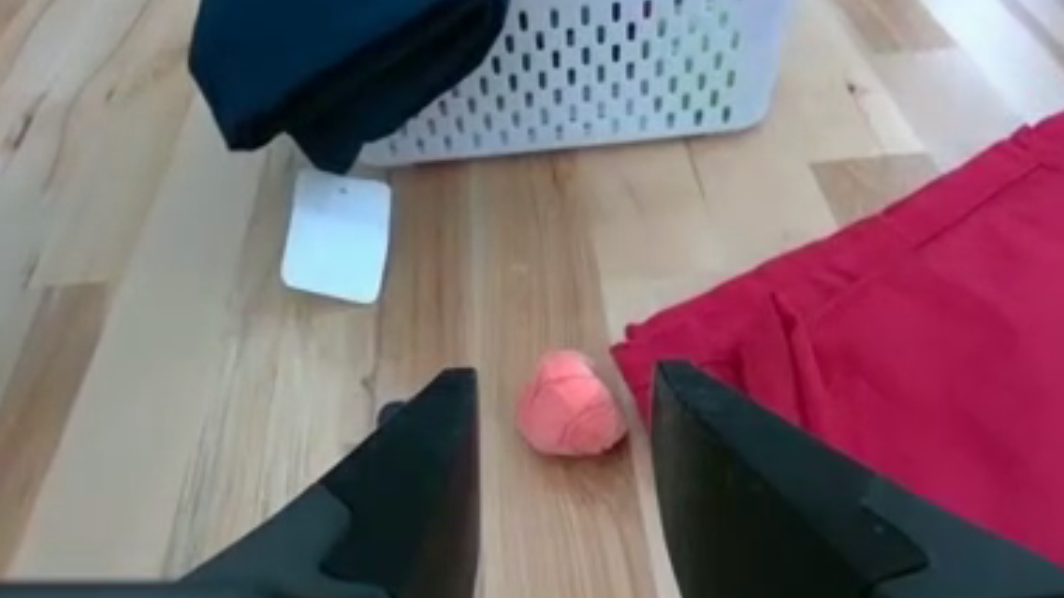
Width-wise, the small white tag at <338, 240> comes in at 3.5 centimetres.
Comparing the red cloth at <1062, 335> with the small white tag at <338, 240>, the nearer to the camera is the red cloth.
